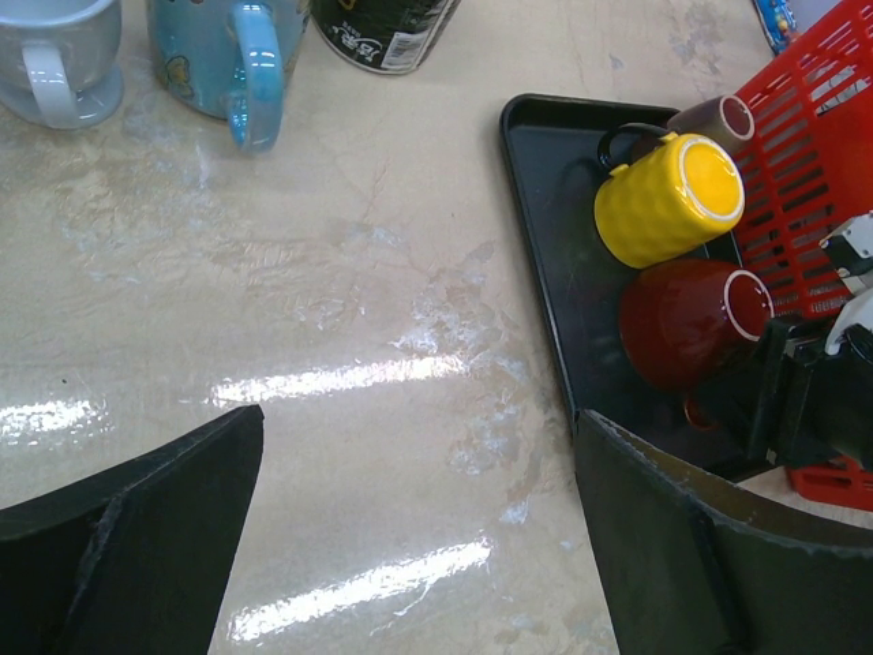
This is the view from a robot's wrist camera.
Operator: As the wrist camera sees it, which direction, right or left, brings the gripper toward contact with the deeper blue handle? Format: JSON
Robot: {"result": "left"}
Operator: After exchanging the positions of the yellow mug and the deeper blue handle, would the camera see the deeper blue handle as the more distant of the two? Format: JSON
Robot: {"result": "yes"}
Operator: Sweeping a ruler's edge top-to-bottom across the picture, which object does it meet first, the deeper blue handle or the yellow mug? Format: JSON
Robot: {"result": "the deeper blue handle"}
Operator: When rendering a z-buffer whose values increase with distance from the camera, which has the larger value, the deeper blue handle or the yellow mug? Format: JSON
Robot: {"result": "the yellow mug"}
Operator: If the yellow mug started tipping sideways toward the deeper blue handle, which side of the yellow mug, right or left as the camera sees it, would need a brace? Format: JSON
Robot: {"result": "left"}
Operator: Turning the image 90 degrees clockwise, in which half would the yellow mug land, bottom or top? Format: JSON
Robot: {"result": "bottom"}
